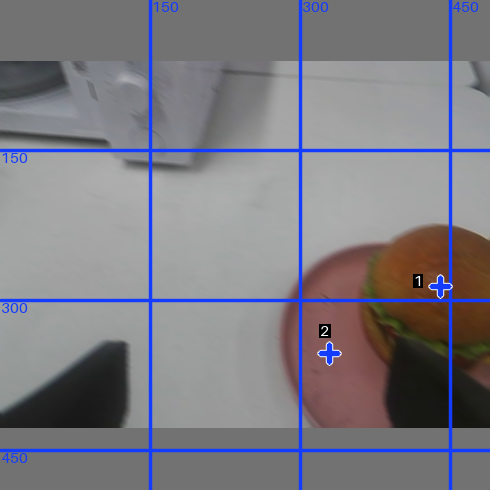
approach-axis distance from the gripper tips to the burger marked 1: 17.0 cm
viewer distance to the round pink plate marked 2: 37.9 cm
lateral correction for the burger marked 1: right by 12.7 cm
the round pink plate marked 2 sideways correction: right by 6.5 cm
